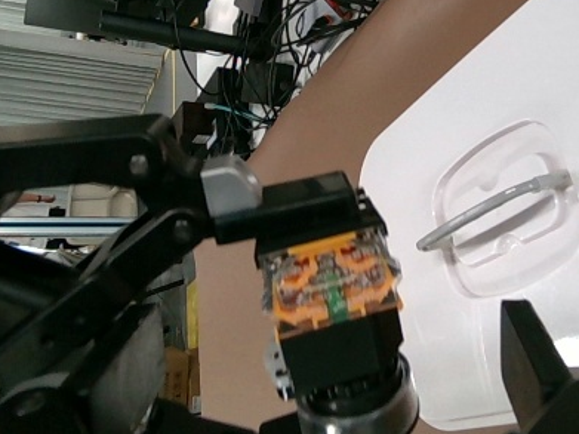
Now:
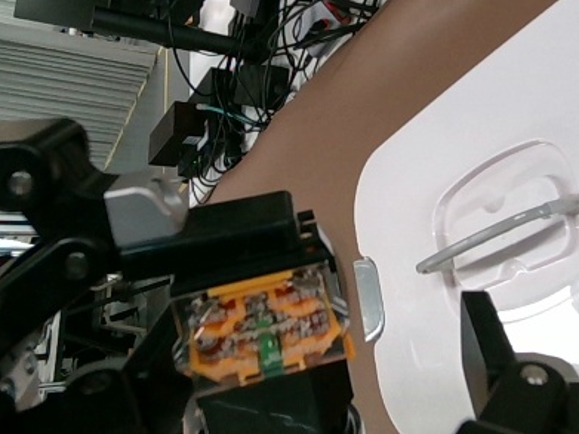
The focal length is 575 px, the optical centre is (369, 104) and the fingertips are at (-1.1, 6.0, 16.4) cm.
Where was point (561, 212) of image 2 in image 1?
[550, 186]
